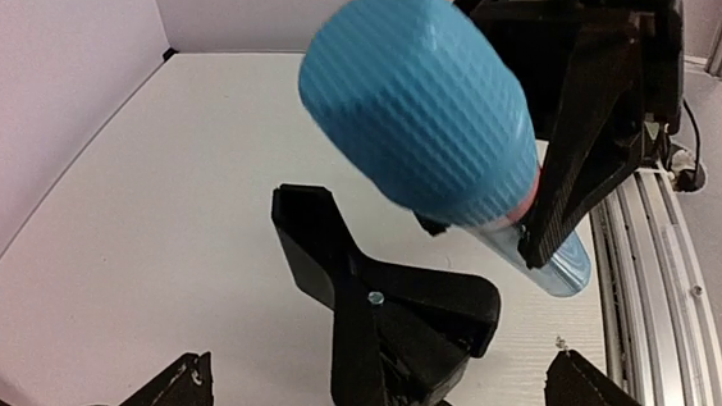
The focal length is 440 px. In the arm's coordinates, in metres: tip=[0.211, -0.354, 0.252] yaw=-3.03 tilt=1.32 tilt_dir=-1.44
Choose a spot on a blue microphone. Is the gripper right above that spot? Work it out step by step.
Blue microphone: pixel (406, 85)
Going straight down, the gripper lands at: (379, 383)
Gap right in the image ≈ 0.008 m
Gap up in the image ≈ 0.029 m
Image right, in the arm's axes = (cos(yaw), sin(yaw)) = (cos(-3.03), sin(-3.03)) = (-0.994, -0.111)
Image up, in the arm's axes = (-sin(yaw), cos(yaw)) = (0.111, -0.994)
Move = gap right × image right + gap up × image up = 0.008 × (-0.994, -0.111) + 0.029 × (0.111, -0.994) = (-0.005, -0.030) m
Target = tip + move = (0.211, -0.354) + (-0.005, -0.030) = (0.206, -0.384) m
Length of the move = √((-0.005)² + (-0.030)²) = 0.030 m
Lined up (within 0.02 m)? 0.030 ≥ 0.02, so no
